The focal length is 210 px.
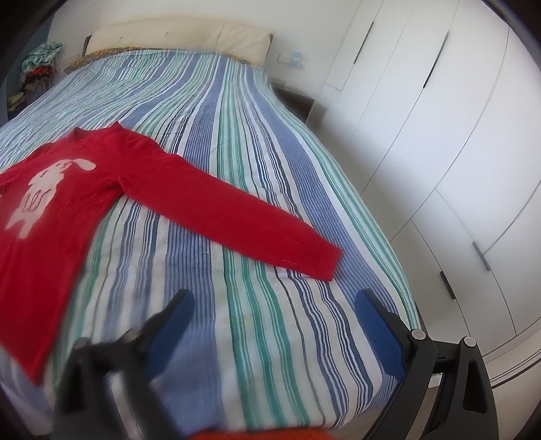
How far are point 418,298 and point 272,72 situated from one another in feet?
6.76

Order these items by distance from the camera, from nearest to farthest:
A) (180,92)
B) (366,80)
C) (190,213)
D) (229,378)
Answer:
1. (229,378)
2. (190,213)
3. (180,92)
4. (366,80)

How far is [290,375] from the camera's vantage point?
0.15 m

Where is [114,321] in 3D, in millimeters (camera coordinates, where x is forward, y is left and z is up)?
(145, 152, -85)

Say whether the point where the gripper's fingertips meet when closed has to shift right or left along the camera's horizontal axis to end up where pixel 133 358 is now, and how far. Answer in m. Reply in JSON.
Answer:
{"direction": "left", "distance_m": 0.049}

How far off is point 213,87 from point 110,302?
3.589ft

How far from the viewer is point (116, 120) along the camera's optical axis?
38.2cm

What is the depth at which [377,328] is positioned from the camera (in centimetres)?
8.0

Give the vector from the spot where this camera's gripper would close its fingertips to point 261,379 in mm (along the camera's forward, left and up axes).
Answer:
(10, 10, -83)

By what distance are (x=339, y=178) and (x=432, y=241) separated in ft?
2.42

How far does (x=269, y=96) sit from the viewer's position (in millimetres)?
884

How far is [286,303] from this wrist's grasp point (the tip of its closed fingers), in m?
0.09

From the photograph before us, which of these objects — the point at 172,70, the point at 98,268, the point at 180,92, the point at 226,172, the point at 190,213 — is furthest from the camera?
the point at 172,70

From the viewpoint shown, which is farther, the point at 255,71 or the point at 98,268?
the point at 255,71

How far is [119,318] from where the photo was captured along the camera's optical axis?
149mm

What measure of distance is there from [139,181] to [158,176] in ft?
0.11

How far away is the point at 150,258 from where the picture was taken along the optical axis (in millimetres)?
208

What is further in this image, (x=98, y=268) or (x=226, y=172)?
(x=226, y=172)

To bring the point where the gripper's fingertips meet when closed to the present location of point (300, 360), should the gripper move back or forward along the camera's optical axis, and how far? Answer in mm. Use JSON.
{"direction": "forward", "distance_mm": 31}

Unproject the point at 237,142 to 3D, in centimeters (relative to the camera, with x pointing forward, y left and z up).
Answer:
(43.4, 7.7, 20.4)

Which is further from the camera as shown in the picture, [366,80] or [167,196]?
[366,80]

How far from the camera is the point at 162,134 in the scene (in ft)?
1.26

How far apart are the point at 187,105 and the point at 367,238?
0.66 meters

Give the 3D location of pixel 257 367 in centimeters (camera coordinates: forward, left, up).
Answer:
(14.9, 1.2, -11.3)

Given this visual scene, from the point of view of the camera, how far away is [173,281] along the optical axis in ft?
0.66

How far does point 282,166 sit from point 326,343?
322 mm

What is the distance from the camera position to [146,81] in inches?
31.48
